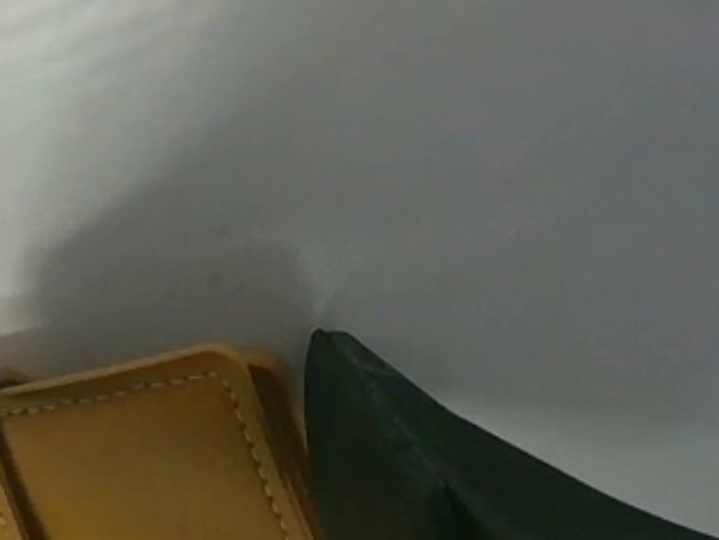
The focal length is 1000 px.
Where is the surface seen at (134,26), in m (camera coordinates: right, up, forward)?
(-0.030, 0.033, 0.132)

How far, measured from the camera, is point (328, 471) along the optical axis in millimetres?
133

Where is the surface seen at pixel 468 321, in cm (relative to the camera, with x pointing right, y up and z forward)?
(1.5, -0.7, 14.7)

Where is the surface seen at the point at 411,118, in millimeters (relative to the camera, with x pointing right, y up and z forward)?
(6, 20, 135)

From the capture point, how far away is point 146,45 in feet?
0.437

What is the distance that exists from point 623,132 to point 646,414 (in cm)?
4.2

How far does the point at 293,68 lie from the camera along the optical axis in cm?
13.3

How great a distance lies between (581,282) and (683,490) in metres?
0.036

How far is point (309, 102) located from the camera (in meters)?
0.135

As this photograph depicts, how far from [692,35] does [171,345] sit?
0.083 meters

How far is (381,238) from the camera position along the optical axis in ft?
0.469

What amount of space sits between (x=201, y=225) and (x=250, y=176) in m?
0.011

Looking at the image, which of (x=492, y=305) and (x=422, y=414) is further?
(x=492, y=305)

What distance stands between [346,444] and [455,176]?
40mm

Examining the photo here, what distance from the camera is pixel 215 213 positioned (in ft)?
0.470

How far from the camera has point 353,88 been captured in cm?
13.3

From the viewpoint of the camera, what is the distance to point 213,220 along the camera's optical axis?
14.4 centimetres

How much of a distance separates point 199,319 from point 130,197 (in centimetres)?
2.2

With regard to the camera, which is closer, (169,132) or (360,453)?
(360,453)

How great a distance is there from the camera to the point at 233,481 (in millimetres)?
150
